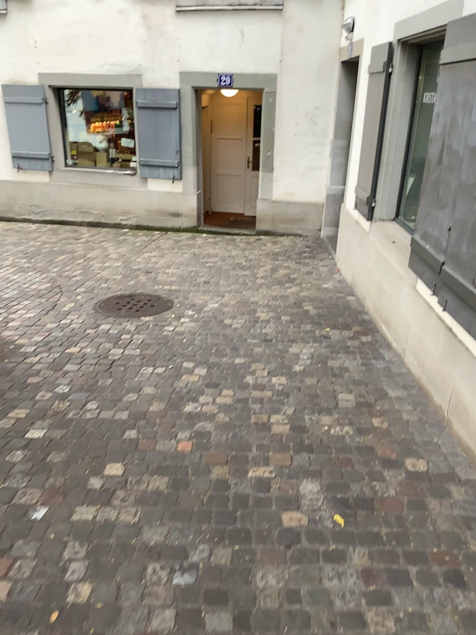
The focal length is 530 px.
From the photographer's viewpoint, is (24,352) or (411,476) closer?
(411,476)

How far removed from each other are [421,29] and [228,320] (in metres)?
2.51

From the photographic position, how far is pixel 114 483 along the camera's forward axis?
2.39 meters

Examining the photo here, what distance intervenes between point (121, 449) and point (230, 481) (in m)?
0.61

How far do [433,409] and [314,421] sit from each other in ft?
2.34

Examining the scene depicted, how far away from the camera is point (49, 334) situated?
13.7 feet

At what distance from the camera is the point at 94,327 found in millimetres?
4297

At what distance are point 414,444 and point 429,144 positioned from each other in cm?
170

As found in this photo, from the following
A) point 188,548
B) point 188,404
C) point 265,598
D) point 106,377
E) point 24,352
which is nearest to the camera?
point 265,598

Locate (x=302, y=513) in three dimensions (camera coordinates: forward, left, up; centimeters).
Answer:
(219, -27, -84)

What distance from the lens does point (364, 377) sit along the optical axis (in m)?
3.42

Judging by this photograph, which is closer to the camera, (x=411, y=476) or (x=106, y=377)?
(x=411, y=476)

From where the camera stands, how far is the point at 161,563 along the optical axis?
6.39 feet

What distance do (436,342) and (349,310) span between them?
5.46 feet

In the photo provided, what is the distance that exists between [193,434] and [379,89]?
3559 mm

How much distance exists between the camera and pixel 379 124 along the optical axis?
4699 millimetres

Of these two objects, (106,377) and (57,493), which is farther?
(106,377)

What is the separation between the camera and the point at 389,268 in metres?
4.01

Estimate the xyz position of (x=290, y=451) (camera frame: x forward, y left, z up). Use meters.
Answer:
(2.62, -0.26, -0.70)

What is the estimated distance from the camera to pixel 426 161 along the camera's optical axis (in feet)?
10.1

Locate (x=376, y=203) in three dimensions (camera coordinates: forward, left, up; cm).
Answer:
(473, -125, 96)

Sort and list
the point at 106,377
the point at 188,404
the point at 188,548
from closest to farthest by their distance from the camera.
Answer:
the point at 188,548 → the point at 188,404 → the point at 106,377

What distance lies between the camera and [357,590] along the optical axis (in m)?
1.82
